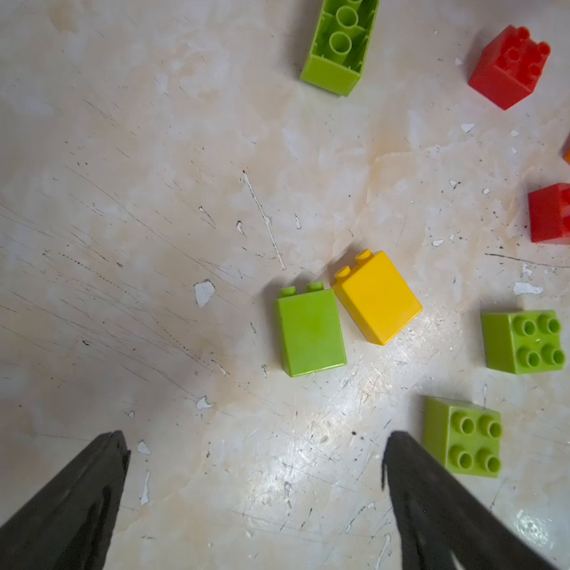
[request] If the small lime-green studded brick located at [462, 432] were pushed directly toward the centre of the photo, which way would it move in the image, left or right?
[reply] Left.
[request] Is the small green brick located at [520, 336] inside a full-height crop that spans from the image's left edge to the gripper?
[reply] No.
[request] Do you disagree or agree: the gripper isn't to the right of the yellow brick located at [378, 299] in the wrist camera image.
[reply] Agree.
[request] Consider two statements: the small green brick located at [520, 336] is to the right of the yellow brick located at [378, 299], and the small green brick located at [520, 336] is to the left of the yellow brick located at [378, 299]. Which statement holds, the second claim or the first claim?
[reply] The first claim.
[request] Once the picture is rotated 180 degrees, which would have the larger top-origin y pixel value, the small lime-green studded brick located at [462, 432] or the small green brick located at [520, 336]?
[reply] The small green brick.
